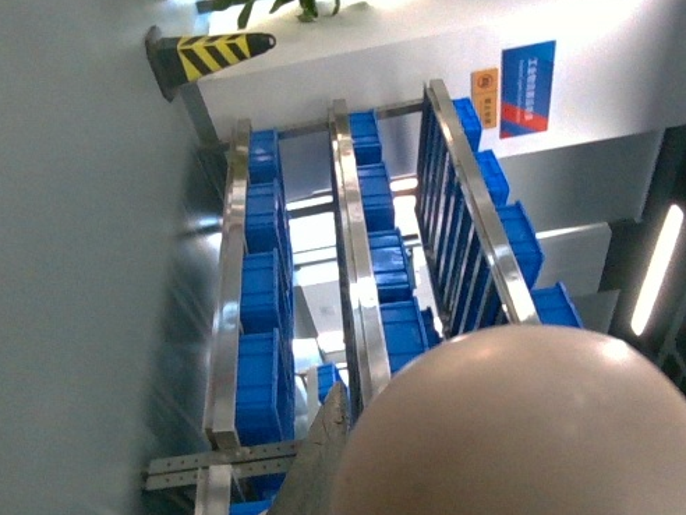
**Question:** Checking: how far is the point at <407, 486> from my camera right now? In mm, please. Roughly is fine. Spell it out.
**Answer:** Eighty-three millimetres

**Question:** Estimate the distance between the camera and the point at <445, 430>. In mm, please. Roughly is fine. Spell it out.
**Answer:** Eighty-six millimetres

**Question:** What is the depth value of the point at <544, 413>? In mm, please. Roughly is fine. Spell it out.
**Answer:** Eighty-five millimetres

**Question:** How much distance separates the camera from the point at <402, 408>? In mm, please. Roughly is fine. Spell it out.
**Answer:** Ninety-three millimetres

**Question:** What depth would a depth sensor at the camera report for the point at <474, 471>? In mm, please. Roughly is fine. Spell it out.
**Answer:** Eighty-one millimetres

